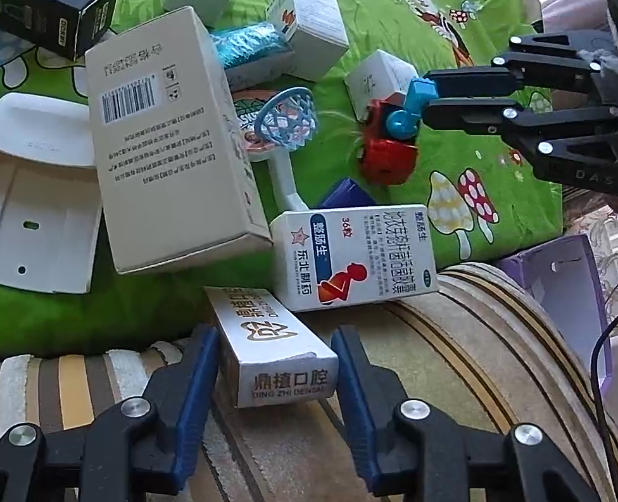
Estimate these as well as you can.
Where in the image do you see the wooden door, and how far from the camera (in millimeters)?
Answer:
I don't see a wooden door.
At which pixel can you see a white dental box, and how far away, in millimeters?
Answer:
x=272, y=352, 109 mm
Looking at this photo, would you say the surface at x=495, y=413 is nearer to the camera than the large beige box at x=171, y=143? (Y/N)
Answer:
N.
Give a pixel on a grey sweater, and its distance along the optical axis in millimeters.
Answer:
I can't answer that: there isn't a grey sweater in the photo.
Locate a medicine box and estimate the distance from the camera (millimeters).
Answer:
x=356, y=256, 160 mm
